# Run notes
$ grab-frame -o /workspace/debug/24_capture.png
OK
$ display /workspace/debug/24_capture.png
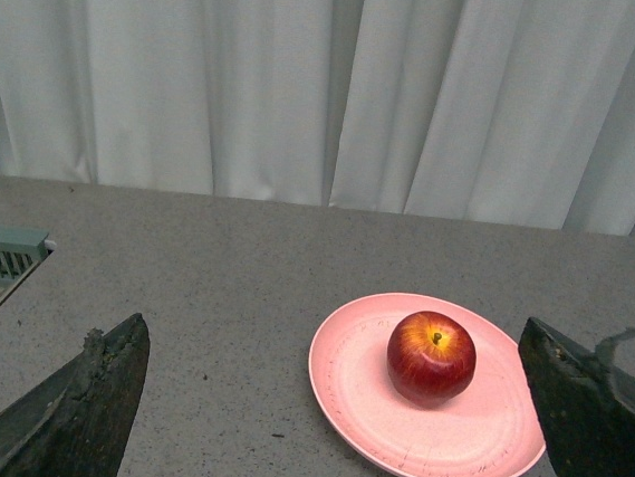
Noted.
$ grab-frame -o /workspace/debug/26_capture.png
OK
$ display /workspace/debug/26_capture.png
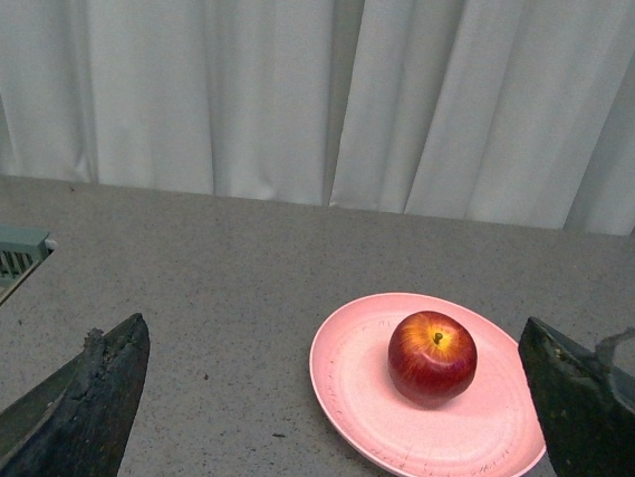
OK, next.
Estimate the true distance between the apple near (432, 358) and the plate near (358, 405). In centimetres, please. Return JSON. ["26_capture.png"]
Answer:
{"value_cm": 8.4}
